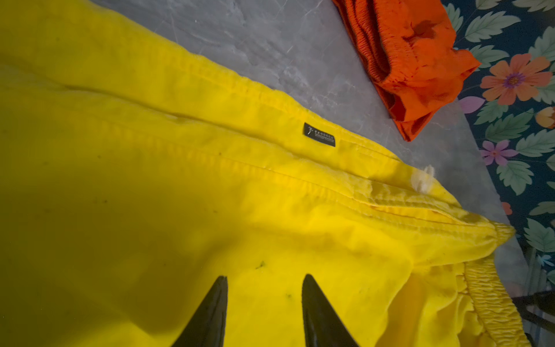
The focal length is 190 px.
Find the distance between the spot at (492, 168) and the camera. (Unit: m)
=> Maybe 0.465 metres.
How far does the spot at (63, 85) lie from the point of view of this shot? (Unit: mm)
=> 114 millimetres or so.
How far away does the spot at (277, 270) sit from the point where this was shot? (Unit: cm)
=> It's about 13.8 centimetres away.
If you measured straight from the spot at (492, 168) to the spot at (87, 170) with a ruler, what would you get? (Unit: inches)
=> The distance is about 29.0 inches.
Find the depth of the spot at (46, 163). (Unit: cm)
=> Depth: 10.0 centimetres.
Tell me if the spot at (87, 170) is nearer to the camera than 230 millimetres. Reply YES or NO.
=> YES
